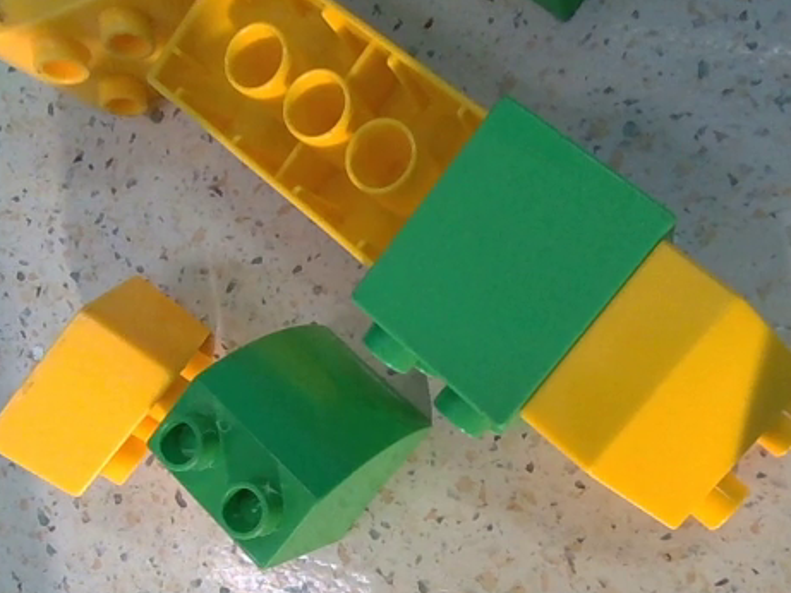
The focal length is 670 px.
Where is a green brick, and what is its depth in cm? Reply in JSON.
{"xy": [292, 431], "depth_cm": 11.1}
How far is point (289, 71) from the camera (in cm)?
12.0
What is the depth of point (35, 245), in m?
0.16
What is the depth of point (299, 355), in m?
0.12
